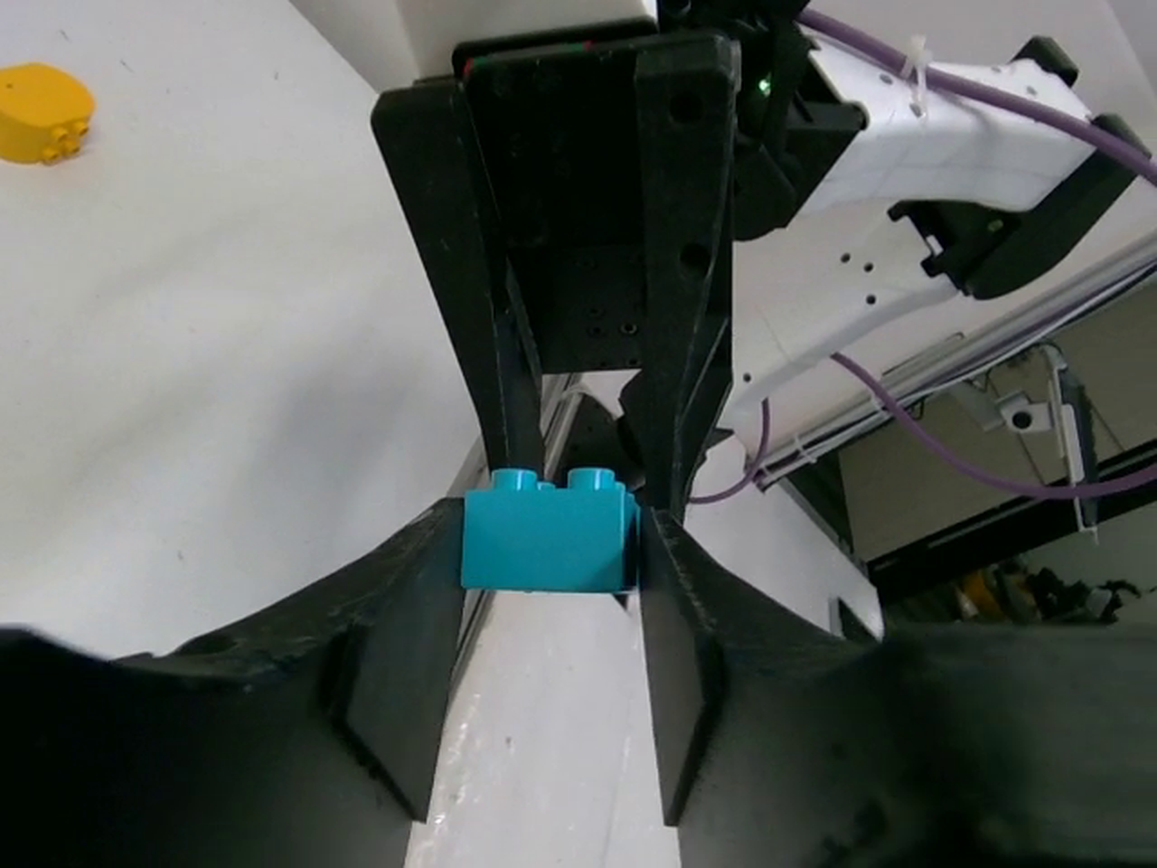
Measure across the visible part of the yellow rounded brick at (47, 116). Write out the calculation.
Physical size ≈ 5.8 cm
Edges: (47, 66), (47, 163)
Size in pixels = 163 - 66 = 97 px
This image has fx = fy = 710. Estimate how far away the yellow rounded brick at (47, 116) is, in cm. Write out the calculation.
Depth = focal length * physical size / size in pixels = 710 * 5.8 / 97 = 42.5 cm
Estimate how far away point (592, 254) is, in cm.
19.9
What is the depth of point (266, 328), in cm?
48.1
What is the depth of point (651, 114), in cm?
15.4
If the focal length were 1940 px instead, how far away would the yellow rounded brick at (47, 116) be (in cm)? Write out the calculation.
Depth = focal length * physical size / size in pixels = 1940 * 5.8 / 97 = 116.0 cm
